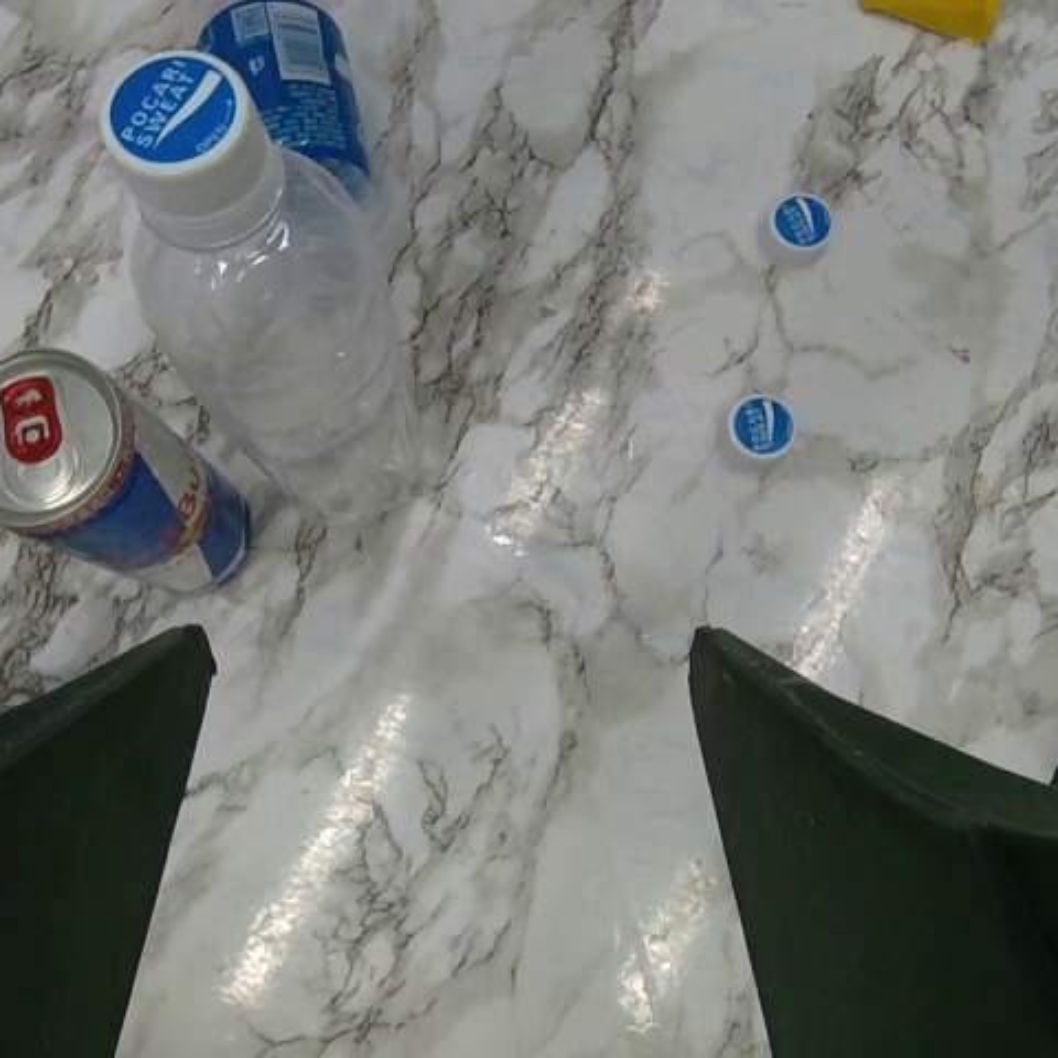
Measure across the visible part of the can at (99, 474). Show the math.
True size ≈ 4.7 cm
Edge pixels: (62, 549), (135, 404)
Size in pixels = √((135 - 62)² + (549 - 404)²) = 162 px
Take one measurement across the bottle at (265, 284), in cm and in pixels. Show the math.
True size ≈ 5.9 cm
Edge pixels: (161, 347), (365, 224)
Size in pixels = √((365 - 161)² + (347 - 224)²) = 238 px
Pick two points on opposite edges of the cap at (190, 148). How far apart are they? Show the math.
True size ≈ 2.9 cm
Edge pixels: (126, 182), (257, 114)
Size in pixels = √((257 - 126)² + (182 - 114)²) = 148 px
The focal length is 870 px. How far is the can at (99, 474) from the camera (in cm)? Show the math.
Depth = focal length × true size / size in pixels = 870 × 4.7 / 162 = 25.2 cm
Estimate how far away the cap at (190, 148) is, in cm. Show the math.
Depth = focal length × true size / size in pixels = 870 × 2.9 / 148 = 17.0 cm
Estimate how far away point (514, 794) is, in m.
0.341
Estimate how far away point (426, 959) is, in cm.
32.9
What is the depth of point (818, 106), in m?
0.402
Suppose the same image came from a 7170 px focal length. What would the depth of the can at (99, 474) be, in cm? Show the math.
Depth = focal length × true size / size in pixels = 7170 × 4.7 / 162 = 208.0 cm
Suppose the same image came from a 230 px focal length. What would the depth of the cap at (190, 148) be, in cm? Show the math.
Depth = focal length × true size / size in pixels = 230 × 2.9 / 148 = 4.5 cm
